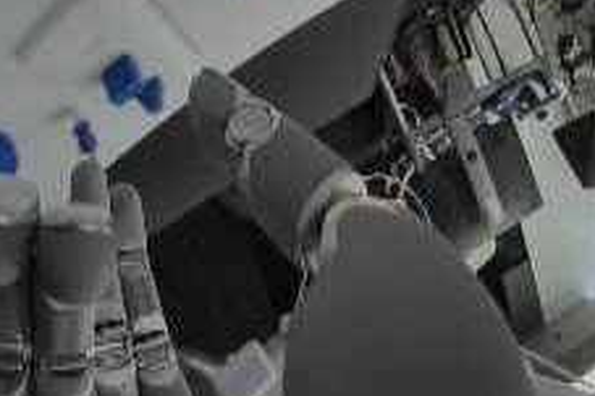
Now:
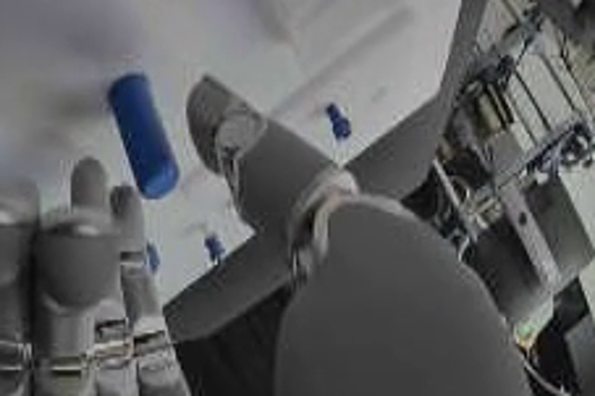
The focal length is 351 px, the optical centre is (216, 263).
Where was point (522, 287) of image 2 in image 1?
[466, 221]
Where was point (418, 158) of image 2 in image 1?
[361, 60]
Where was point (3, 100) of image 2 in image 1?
out of view
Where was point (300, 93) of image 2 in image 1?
out of view
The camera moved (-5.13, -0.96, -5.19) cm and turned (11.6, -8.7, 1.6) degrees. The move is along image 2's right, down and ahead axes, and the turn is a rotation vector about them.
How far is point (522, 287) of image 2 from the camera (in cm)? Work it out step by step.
In image 1: (466, 221)
Lens distortion: too large to triangulate
Estimated depth ≈ 103.8 cm
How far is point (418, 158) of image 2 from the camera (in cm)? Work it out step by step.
In image 1: (361, 60)
Lens distortion: too large to triangulate
Estimated depth ≈ 47.1 cm
